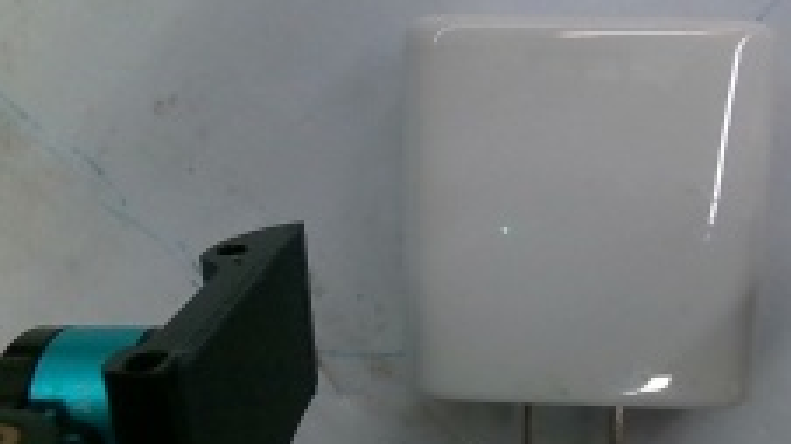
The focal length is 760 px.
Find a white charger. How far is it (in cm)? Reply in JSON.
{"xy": [589, 138], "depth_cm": 9.5}
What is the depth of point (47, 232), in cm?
12.6
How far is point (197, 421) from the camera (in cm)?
6.9
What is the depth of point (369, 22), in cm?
11.9
